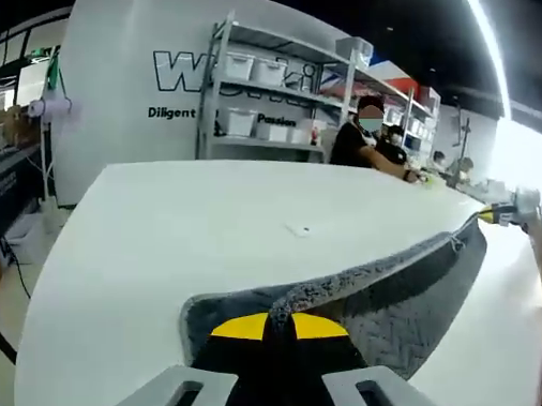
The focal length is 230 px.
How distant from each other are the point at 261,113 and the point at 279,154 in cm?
59.0

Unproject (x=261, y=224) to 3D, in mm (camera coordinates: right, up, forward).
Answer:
(-18, -42, 446)

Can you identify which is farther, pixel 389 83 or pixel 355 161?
pixel 389 83

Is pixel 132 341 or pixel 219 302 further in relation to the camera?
pixel 219 302

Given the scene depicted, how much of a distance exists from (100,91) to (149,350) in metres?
2.497

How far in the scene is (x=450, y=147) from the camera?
13.373 feet

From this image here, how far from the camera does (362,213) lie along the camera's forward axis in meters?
0.585

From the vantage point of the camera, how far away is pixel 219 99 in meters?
2.336

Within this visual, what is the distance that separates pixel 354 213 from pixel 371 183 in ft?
1.539

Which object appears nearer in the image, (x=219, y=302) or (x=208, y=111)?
(x=219, y=302)

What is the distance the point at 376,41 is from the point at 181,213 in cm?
399.8

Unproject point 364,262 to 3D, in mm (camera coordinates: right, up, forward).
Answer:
(162, -103, 359)

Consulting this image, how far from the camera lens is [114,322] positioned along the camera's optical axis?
0.175 m

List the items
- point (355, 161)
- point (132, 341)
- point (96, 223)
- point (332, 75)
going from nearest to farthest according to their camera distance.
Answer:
point (132, 341) → point (96, 223) → point (355, 161) → point (332, 75)

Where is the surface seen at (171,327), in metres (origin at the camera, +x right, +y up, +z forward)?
(-0.105, -0.128, 0.195)

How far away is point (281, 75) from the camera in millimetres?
1939

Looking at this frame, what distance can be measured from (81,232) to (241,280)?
0.307 m

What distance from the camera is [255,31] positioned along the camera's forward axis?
66.62 inches

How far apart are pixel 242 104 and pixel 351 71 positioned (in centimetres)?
135.7

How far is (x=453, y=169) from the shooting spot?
1.798 m

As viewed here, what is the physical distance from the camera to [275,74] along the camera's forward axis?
6.284 ft

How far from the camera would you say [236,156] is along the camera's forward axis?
265.5 centimetres

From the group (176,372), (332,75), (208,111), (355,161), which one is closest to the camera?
(176,372)
